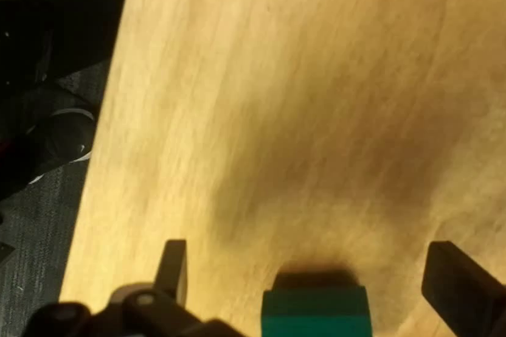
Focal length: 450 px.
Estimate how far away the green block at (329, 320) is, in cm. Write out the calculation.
Real size ≈ 3.7 cm
Opposite edges: (262, 325), (370, 318)
Size in the image = √((370 - 262)² + (325 - 318)²) = 108 px
Distance from the camera = focal length · real size / size in the image = 450 · 3.7 / 108 = 15.4 cm
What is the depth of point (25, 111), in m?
1.004
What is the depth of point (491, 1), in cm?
12.6
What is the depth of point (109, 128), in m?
0.164
